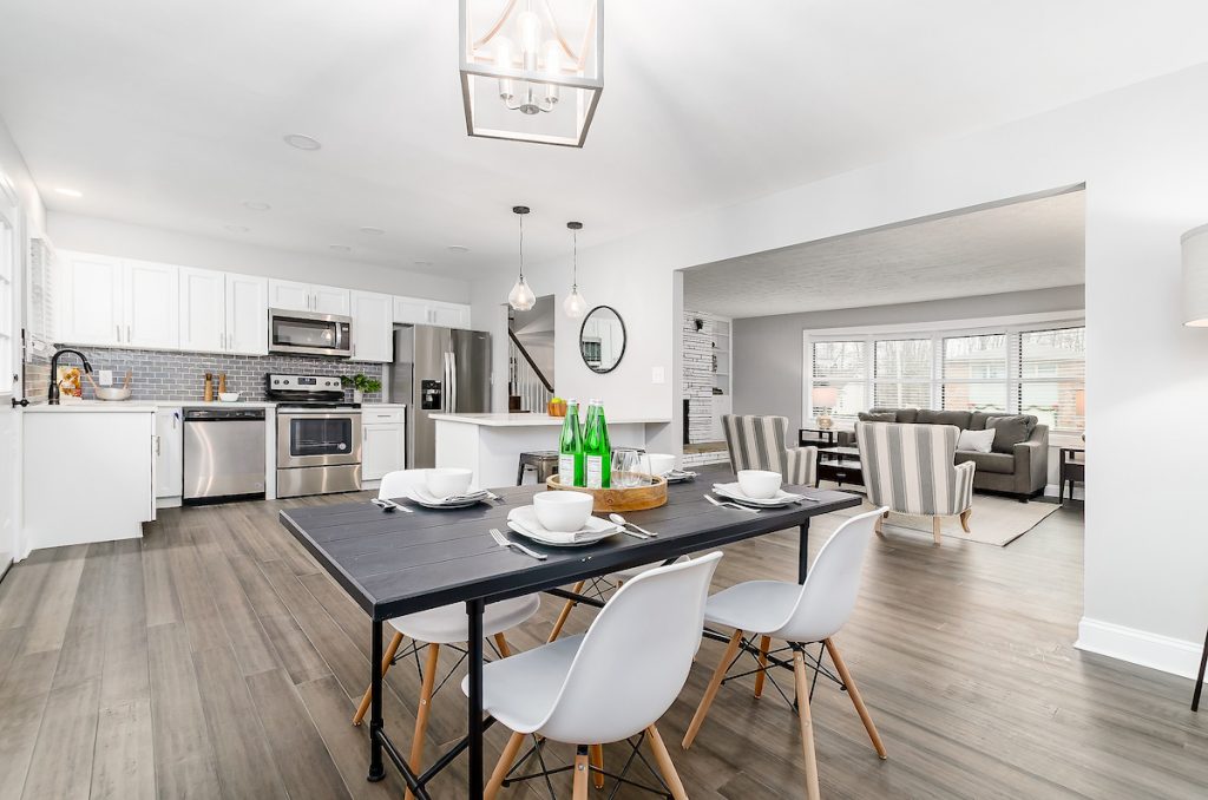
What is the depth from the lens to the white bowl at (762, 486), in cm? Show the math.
Edges: (737, 481), (782, 483)
True span parallel to the image plane ≈ 13.6 cm
Apparent span = sqrt((782 - 737)^2 + (483 - 481)^2) = 45 px
Focal length ≈ 580 px
Distance = focal length * true span / apparent span = 580 * 13.6 / 45 = 175.3 cm
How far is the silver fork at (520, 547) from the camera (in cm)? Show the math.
Edges: (489, 531), (545, 561)
True span parallel to the image plane ≈ 14.1 cm
Apparent span = sqrt((545 - 489)^2 + (561 - 531)^2) = 64 px
Distance = focal length * true span / apparent span = 580 * 14.1 / 64 = 127.8 cm
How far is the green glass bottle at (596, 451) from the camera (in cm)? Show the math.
Edges: (597, 403), (599, 489)
True span parallel to the image plane ≈ 25.9 cm
Apparent span = sqrt((599 - 597)^2 + (489 - 403)^2) = 86 px
Distance = focal length * true span / apparent span = 580 * 25.9 / 86 = 174.7 cm
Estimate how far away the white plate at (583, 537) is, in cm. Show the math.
Edges: (507, 514), (621, 532)
True span parallel to the image plane ≈ 26.2 cm
Apparent span = sqrt((621 - 507)^2 + (532 - 514)^2) = 115 px
Distance = focal length * true span / apparent span = 580 * 26.2 / 115 = 132.1 cm
